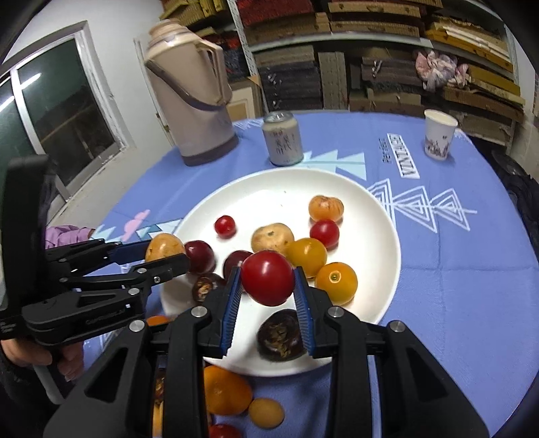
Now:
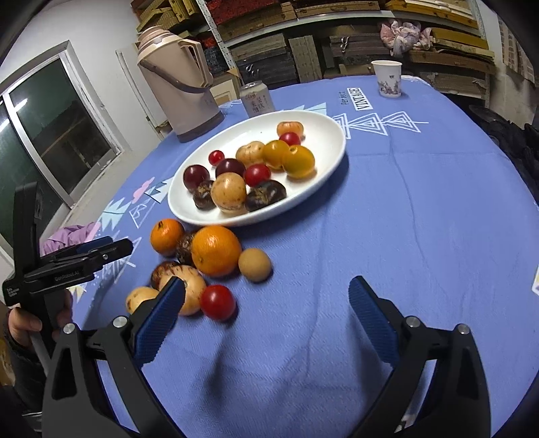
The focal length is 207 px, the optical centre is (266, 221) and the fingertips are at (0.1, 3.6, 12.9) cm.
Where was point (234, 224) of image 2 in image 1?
[244, 373]
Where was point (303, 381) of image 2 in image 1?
out of view
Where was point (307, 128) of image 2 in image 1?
[347, 208]
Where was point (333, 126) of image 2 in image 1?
[380, 215]
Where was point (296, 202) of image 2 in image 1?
[321, 363]
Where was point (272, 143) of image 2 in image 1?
[305, 244]
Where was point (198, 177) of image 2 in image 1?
[200, 261]
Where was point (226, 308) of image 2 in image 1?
out of view
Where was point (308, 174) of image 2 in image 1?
[347, 301]
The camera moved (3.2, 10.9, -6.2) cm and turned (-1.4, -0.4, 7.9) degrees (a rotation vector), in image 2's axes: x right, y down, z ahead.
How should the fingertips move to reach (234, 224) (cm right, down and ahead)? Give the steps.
In image 1: (244, 373)
Lens distortion: too large to triangulate
Depth by eye: about 19.3 cm
Right of the camera = (x - centre x) * depth / focal length = (234 - 266) * 19.3 / 207 = -3.0 cm
Down from the camera = (y - centre y) * depth / focal length = (224 - 221) * 19.3 / 207 = 0.3 cm
From the fingertips = (right, down, depth) - fingertips = (-3.0, 0.3, 19.3) - (0.1, 3.6, 12.9) = (-3.1, -3.3, 6.4) cm
Is that point where the fingertips would close? no
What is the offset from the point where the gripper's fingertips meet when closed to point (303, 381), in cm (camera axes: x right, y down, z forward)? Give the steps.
In image 1: out of view, so can't triangulate
Depth by eye: about 10.9 cm
Right of the camera: about 2.6 cm
Down from the camera: about 10.9 cm
From the fingertips = (right, down, depth) - fingertips = (2.6, 10.9, 10.9) - (0.1, 3.6, 12.9) = (2.5, 7.3, -2.0) cm
Is that point where the fingertips would close? no
